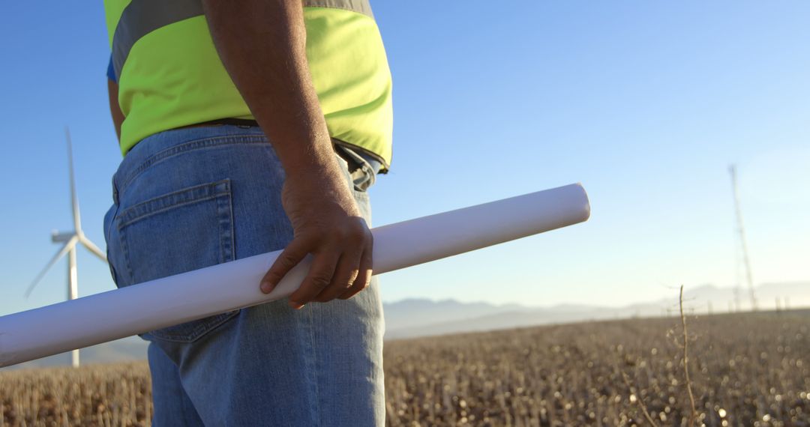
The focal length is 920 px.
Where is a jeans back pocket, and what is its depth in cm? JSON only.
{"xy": [178, 244], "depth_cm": 95.5}
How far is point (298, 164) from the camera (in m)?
0.900
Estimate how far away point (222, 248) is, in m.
0.944
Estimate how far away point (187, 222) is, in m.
0.943
